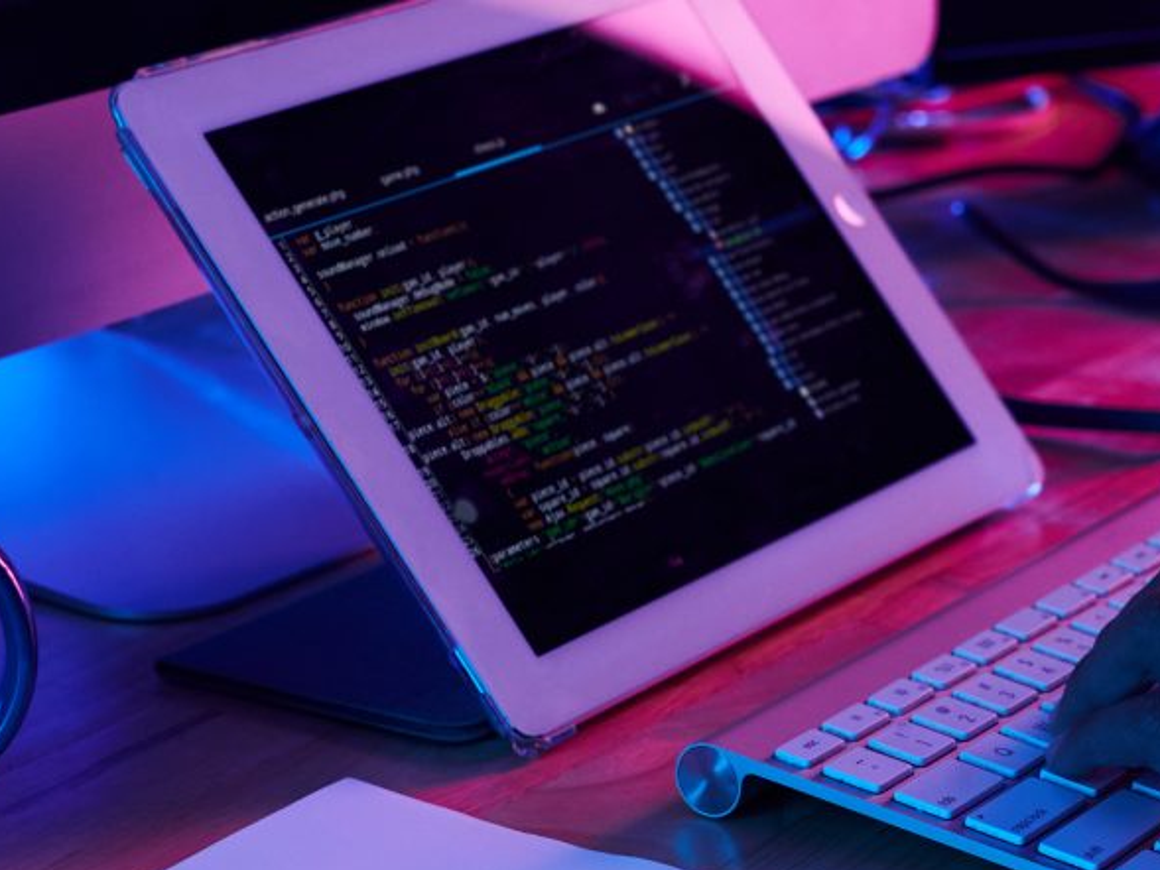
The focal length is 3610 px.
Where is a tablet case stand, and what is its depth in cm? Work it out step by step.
Location: (345, 660)
Opposite edges: (162, 658), (469, 682)
Apparent size = √((469 − 162)² + (682 − 658)²) = 308 px
Real size ≈ 8.4 cm
Depth = focal length × real size / apparent size = 3610 × 8.4 / 308 = 98.5 cm
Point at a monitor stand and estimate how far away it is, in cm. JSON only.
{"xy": [111, 469], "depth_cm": 110.8}
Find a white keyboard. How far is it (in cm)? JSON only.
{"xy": [1003, 699], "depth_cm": 94.0}
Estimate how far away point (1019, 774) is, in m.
0.91
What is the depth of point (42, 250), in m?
1.03
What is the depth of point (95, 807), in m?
0.94
